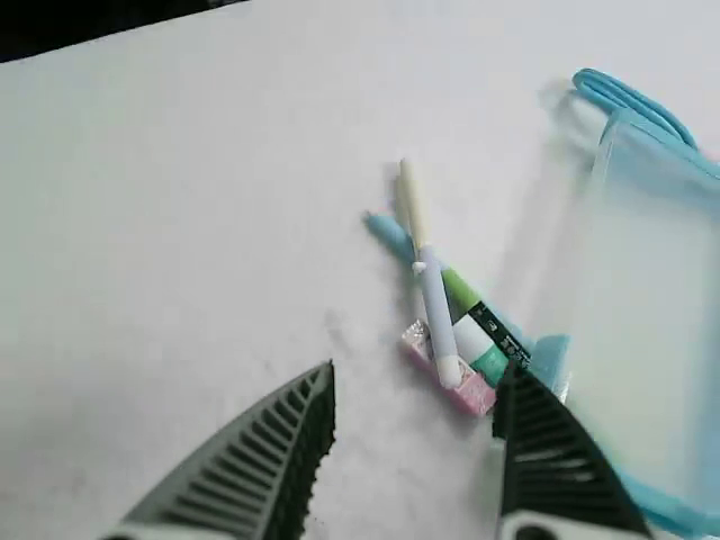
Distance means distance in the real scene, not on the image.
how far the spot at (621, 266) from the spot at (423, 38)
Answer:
About 0.198 meters.
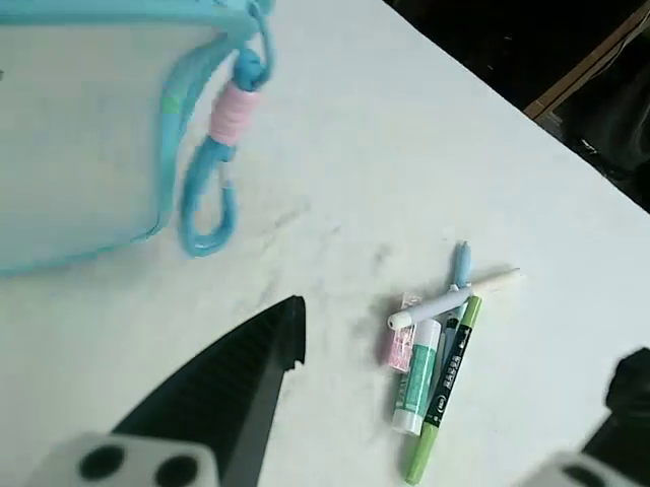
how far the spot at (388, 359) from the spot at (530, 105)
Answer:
About 0.872 meters.
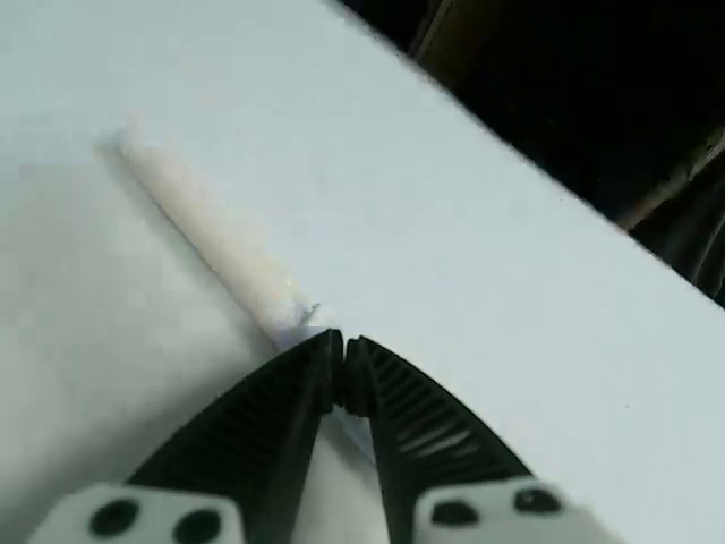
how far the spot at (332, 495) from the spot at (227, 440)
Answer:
About 0.058 meters.
